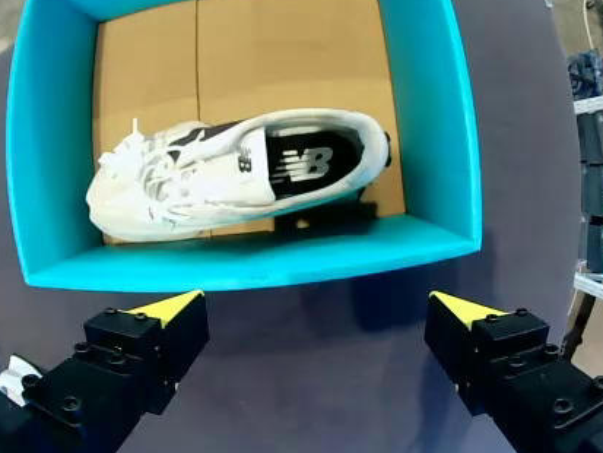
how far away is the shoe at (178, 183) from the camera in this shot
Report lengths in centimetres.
Approximately 21.7cm.
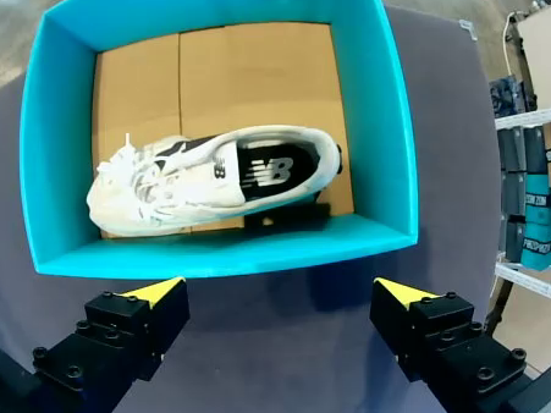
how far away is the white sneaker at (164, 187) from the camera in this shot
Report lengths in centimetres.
Approximately 21.8cm.
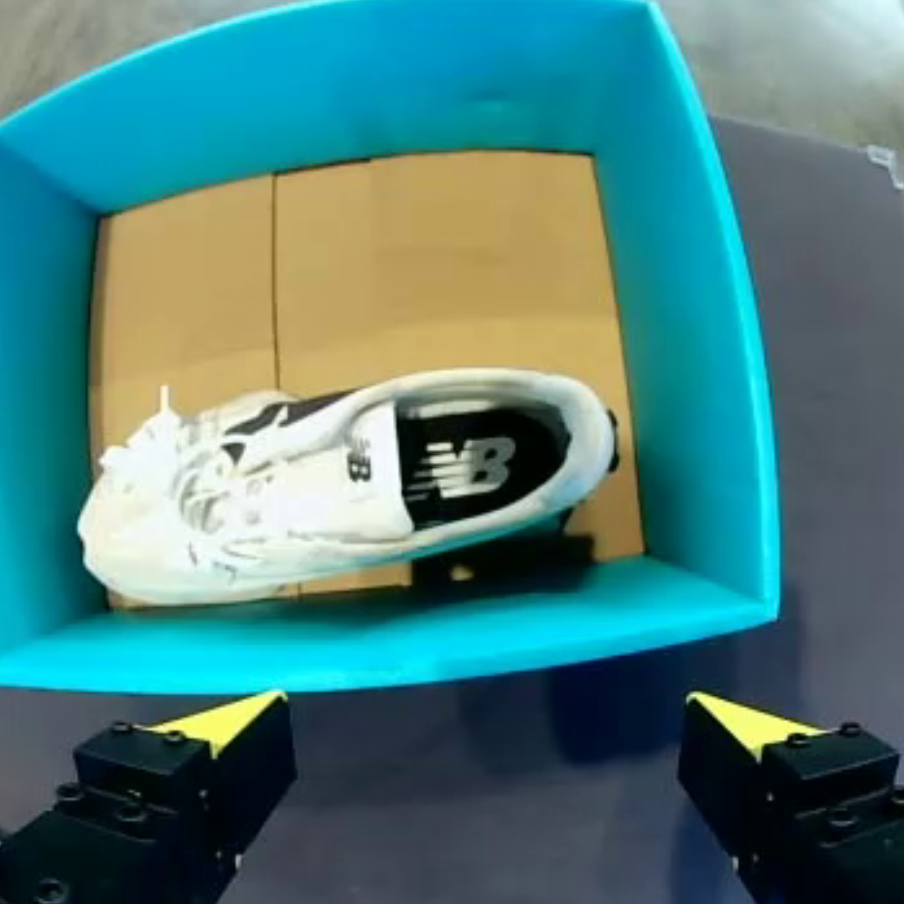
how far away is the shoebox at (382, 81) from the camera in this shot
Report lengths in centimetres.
Approximately 22.5cm.
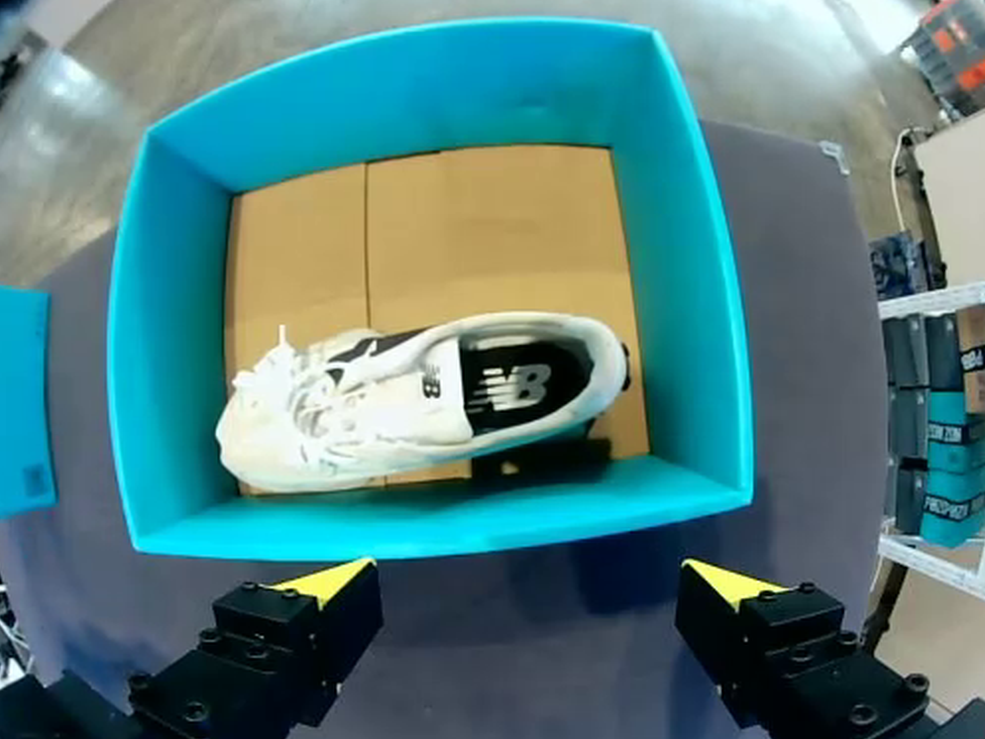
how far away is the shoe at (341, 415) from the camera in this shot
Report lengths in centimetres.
Approximately 21.8cm.
